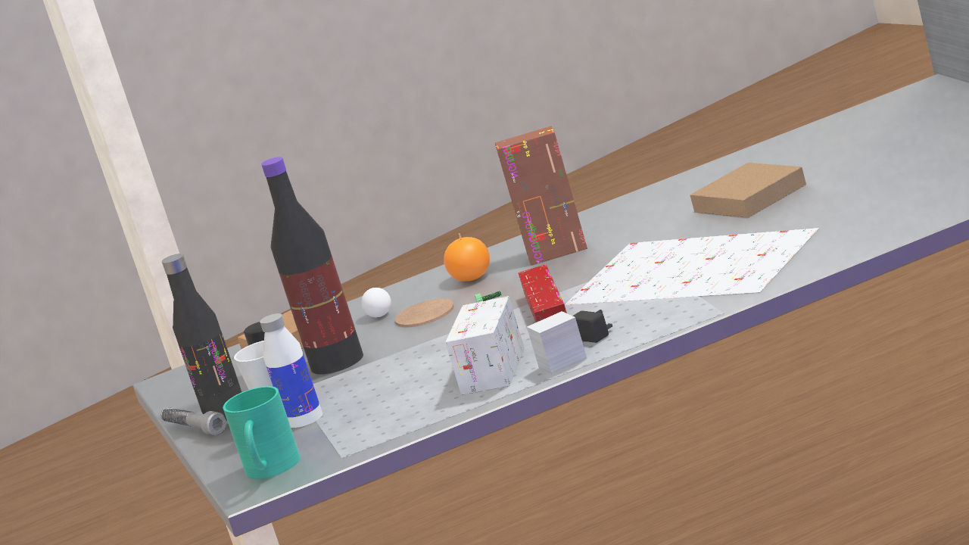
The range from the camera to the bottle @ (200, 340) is 10.6 feet.
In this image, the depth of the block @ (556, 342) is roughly 10.1 feet.
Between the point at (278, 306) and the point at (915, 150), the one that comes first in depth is the point at (915, 150).
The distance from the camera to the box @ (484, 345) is 10.1 feet.
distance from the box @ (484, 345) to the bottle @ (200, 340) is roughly 1.3 feet
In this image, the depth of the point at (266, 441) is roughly 9.9 feet.
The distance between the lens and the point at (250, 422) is 9.8 feet.
